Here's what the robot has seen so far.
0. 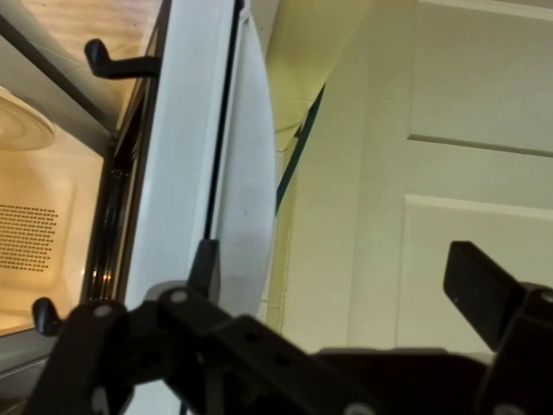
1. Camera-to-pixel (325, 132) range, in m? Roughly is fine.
0.61
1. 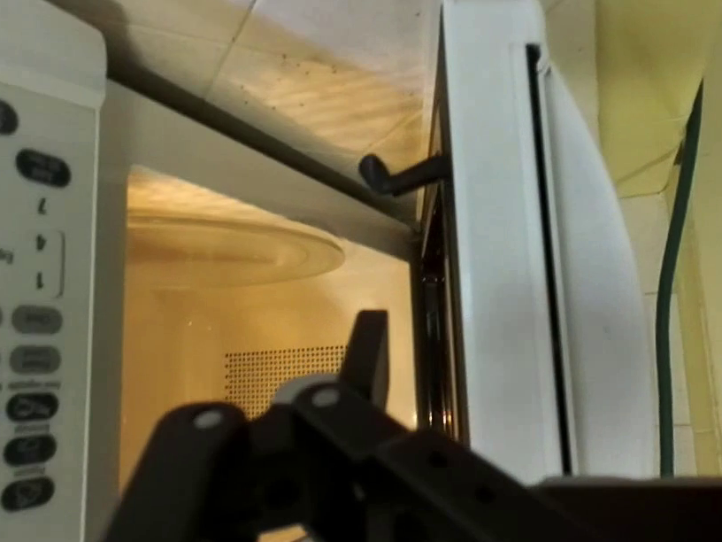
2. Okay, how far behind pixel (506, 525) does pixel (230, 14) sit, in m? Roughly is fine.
0.19
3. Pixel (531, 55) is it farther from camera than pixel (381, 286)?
No.
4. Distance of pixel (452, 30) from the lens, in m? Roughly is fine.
0.20
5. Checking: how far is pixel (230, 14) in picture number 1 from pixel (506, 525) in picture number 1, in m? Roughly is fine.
0.24
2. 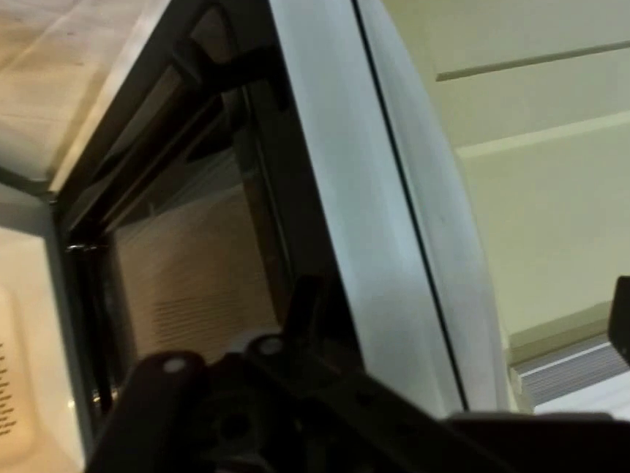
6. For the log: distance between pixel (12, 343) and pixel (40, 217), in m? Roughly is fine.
0.10
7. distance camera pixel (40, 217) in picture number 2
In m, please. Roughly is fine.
0.44
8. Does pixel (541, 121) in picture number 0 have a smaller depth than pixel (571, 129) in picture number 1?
No.
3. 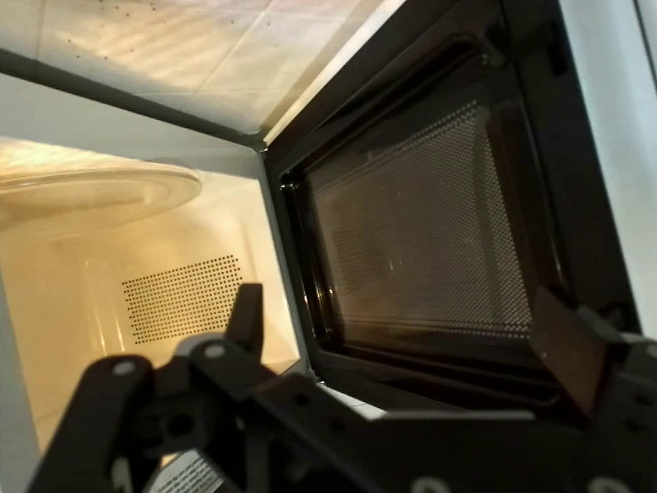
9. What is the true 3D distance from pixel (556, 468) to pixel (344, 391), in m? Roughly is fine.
0.42
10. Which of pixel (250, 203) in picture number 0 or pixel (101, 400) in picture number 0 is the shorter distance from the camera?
pixel (101, 400) in picture number 0
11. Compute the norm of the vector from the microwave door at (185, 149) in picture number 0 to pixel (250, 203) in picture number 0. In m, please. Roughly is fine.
0.03
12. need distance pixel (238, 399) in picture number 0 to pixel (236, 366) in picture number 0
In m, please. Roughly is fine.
0.02
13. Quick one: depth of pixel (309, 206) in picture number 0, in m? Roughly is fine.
0.59
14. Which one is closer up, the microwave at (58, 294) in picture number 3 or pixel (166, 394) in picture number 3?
pixel (166, 394) in picture number 3
